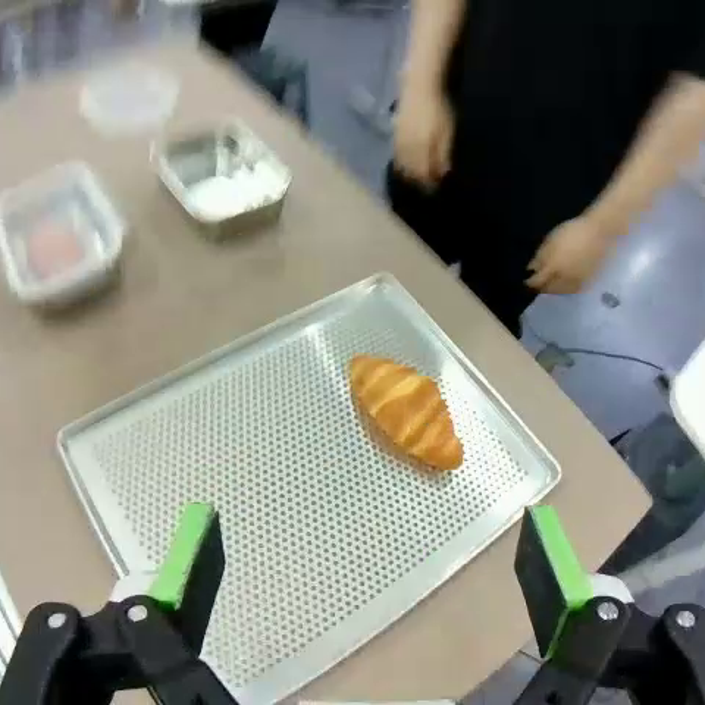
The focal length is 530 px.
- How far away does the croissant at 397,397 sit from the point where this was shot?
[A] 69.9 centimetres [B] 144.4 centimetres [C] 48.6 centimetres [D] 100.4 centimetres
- C
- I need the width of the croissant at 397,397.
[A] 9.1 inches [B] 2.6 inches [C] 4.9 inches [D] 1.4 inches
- B
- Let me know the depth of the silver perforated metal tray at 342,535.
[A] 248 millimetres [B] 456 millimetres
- B
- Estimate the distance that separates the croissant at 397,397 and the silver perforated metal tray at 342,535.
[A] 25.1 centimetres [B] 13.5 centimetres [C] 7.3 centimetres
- B
